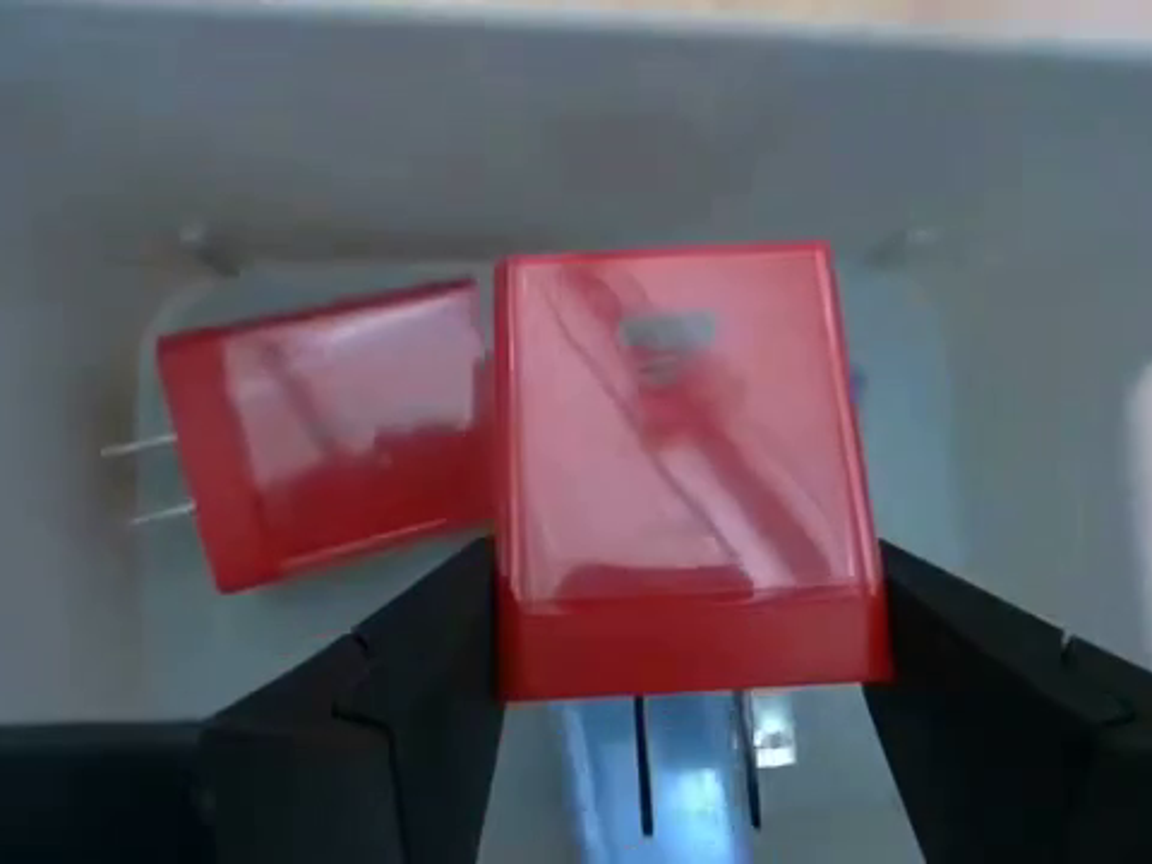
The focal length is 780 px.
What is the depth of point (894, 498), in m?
0.186
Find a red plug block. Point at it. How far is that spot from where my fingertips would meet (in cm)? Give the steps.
Where the fingertips would meet: at (679, 567), depth ≈ 10.9 cm
Red plug block: at (325, 397), depth ≈ 14.8 cm
Ahead = object depth - fingertip depth = 14.8 - 10.9 = 3.9 cm
Right of the fingertips ≈ -6.4 cm
Down from the fingertips ≈ -2.6 cm
Distance = √(ahead² + right² + down²) = √(3.9² + (-6.4)² + (-2.6)²) = 7.9 cm
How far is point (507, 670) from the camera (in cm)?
8.6
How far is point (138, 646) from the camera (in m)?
0.156
